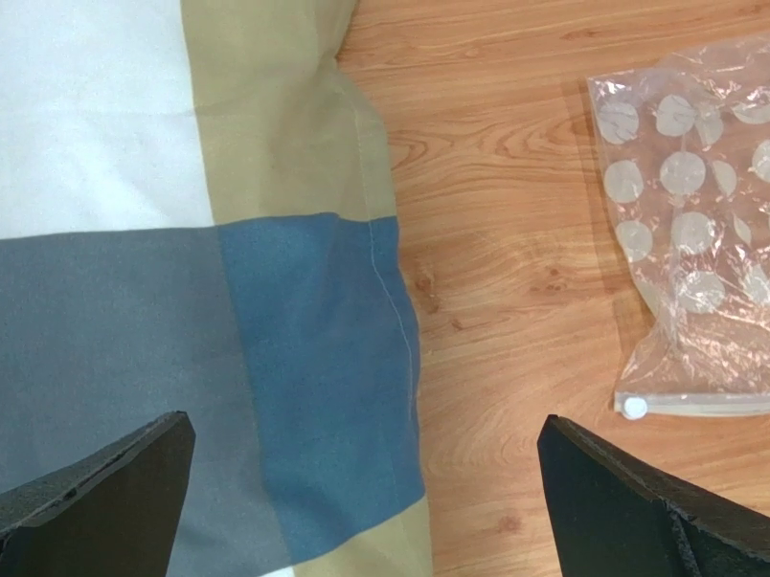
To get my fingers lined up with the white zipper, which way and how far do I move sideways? 0.243 m to the right to line up with the white zipper.
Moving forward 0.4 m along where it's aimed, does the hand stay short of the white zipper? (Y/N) N
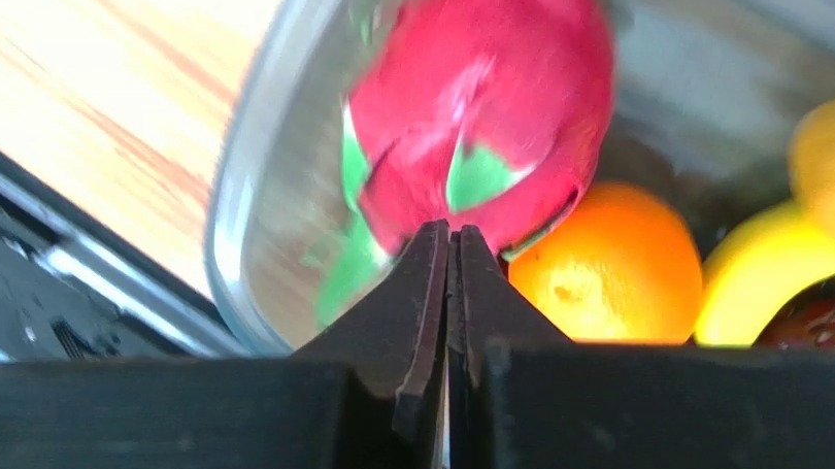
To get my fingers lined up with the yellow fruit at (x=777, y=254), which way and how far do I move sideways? 0.123 m to the right to line up with the yellow fruit at (x=777, y=254).
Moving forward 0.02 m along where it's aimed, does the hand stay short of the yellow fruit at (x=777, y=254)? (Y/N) Y
